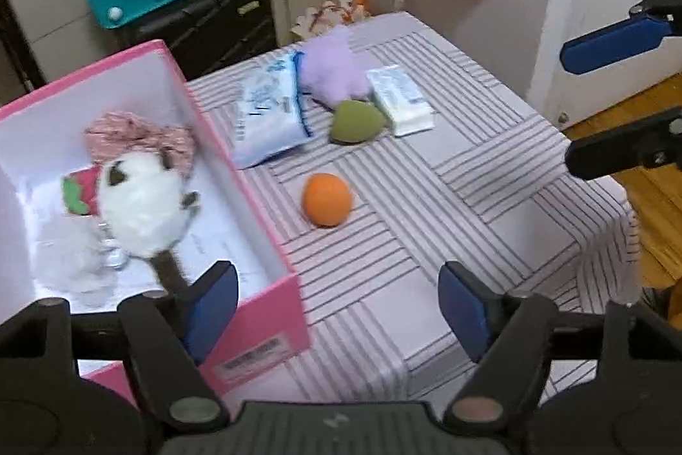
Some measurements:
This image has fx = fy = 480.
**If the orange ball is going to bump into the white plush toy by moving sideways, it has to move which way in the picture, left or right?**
left

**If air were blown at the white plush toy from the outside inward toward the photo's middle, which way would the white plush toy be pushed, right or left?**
right

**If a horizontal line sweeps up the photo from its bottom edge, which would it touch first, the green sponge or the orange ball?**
the orange ball

